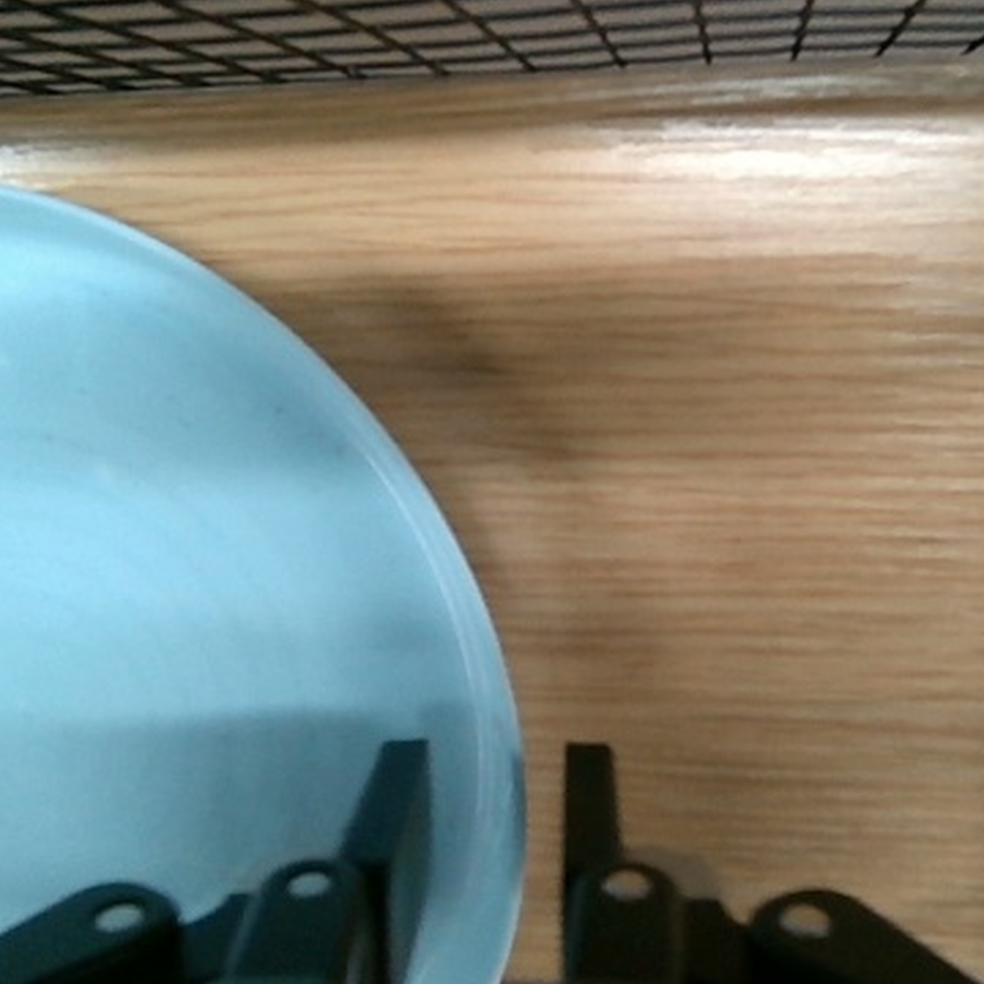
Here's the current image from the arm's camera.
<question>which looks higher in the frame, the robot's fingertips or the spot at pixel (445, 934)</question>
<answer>The robot's fingertips are higher in the frame.</answer>
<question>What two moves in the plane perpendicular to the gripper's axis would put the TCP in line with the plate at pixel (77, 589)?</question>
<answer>Go 2.8 in left and 1.2 in up.</answer>
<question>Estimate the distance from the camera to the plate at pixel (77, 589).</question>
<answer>I'd estimate 6.9 in.</answer>
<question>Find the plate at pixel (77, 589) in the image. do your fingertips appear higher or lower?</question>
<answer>The fingertips are lower in the image.</answer>
